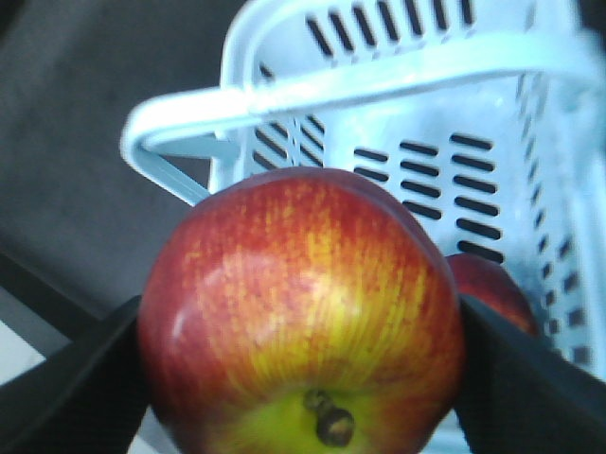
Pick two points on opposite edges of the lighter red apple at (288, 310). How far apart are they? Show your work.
Physical span ~ 6.6 cm
Endpoints: (140, 310), (458, 310)
Span in pixels = 458 - 140 = 318 px
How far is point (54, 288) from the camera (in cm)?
48.9
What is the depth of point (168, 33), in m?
0.590
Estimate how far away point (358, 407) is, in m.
0.077
